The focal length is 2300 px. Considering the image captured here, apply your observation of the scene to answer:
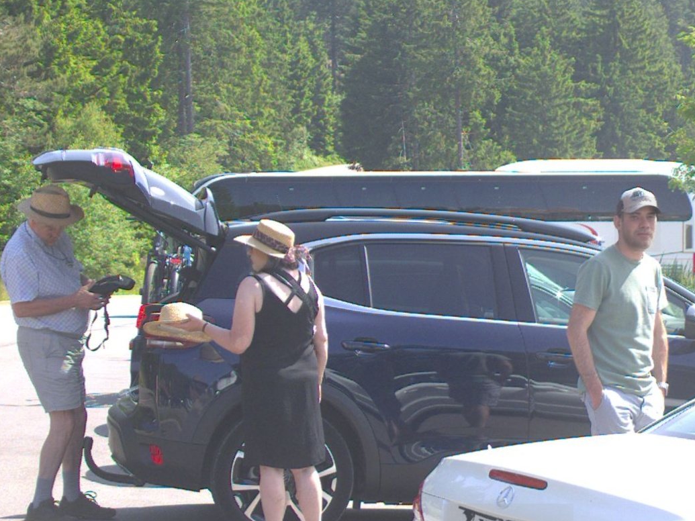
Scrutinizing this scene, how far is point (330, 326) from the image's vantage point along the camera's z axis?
10594 mm

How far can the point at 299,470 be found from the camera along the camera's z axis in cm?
1054

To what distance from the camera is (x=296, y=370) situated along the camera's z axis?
10517mm

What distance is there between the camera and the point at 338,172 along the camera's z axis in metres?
54.4

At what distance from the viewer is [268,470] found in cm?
1053

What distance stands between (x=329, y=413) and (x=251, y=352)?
0.47 metres

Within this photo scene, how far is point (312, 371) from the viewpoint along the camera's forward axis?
34.6ft

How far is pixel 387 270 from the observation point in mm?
11537

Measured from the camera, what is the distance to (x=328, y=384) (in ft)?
34.8

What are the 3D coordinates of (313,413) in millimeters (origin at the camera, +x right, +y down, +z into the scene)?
(-155, 699, 10549)

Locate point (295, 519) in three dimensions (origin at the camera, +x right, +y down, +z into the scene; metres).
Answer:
(-0.24, 1.18, 10.55)

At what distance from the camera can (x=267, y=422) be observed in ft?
34.5

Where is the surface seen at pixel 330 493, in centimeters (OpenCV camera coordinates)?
(-8, 107, 1063)
